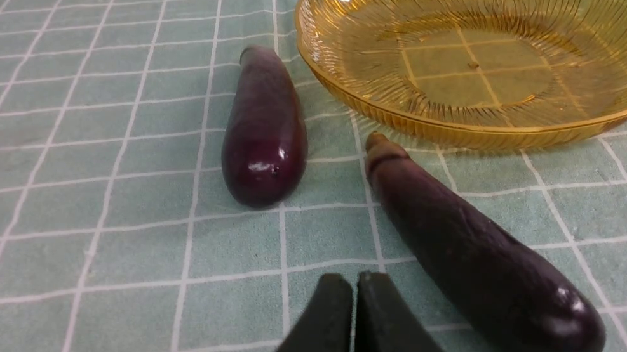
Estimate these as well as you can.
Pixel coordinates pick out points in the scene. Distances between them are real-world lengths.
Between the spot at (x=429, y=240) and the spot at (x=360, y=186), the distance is 7.7 centimetres.
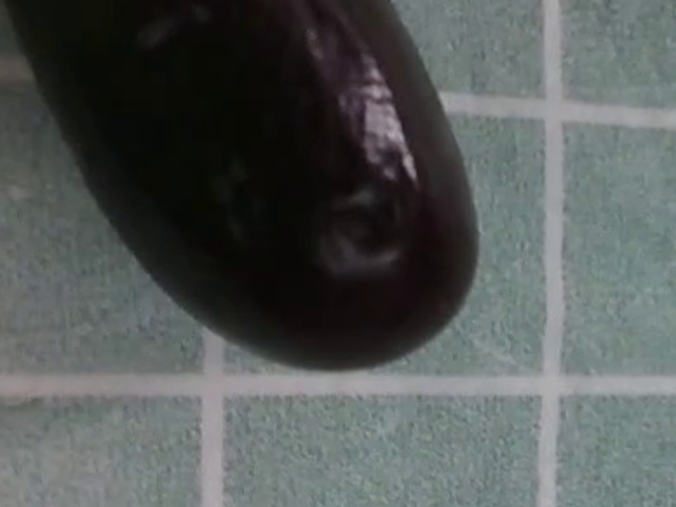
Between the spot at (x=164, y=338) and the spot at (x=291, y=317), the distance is 3.3 centimetres.
